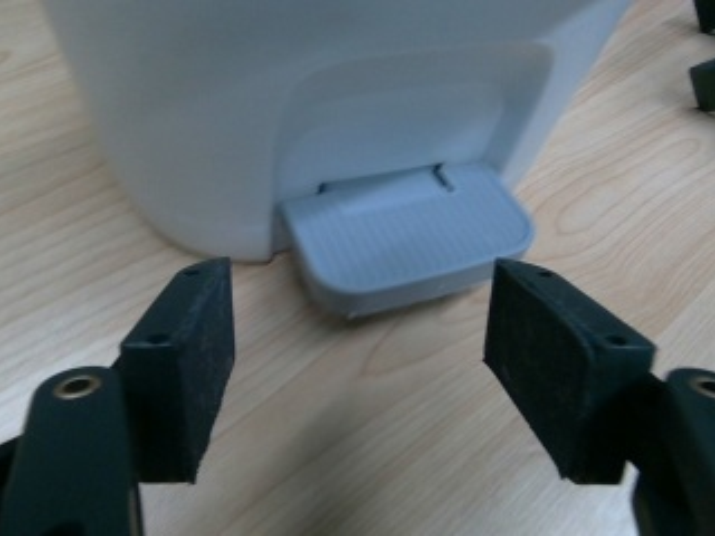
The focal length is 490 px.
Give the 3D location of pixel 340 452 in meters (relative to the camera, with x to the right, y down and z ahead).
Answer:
(-0.006, 0.063, 0.166)

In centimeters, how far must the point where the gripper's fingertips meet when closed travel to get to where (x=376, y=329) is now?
8.5

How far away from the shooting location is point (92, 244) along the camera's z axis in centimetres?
18.7

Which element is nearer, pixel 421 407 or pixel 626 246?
pixel 421 407

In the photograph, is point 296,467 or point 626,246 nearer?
point 296,467

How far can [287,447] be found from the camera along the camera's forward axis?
162 millimetres

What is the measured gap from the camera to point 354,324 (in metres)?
0.195

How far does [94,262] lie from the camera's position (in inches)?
7.21

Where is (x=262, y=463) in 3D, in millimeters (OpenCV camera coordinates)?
(-32, 64, 157)

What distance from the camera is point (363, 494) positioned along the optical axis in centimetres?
16.0

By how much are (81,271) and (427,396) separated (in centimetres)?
14.2

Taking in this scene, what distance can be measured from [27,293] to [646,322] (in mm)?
260

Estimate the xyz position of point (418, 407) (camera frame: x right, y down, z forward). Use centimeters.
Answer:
(2.2, 5.2, 18.3)

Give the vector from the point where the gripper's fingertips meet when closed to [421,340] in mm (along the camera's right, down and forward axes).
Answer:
(26, 22, 85)

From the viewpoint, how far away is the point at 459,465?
17.3cm

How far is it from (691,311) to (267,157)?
0.209 metres

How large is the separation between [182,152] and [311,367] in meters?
0.089

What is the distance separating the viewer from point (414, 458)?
0.171 metres

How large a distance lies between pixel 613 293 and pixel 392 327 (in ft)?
0.372

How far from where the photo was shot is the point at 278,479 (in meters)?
0.156

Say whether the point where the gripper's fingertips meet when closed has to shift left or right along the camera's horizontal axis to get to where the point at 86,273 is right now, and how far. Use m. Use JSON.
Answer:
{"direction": "left", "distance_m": 0.105}

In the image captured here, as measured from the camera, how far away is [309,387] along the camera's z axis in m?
0.176

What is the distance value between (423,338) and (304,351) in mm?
49
